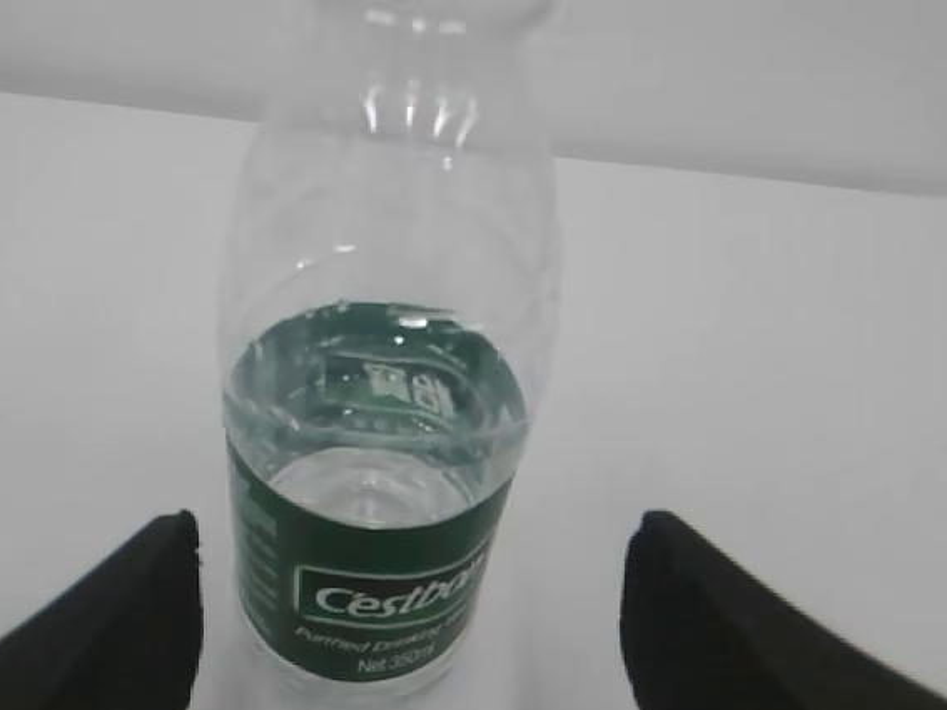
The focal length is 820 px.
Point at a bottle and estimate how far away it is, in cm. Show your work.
Pixel: (388, 296)
Endpoints: (221, 349), (550, 349)
Size in pixels = 550 - 221 = 329 px
True size ~ 11.8 cm
Depth = focal length * true size / size in pixels = 820 * 11.8 / 329 = 29.4 cm
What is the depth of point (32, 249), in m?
0.319
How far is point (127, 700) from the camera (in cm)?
9.2
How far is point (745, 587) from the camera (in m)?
0.095
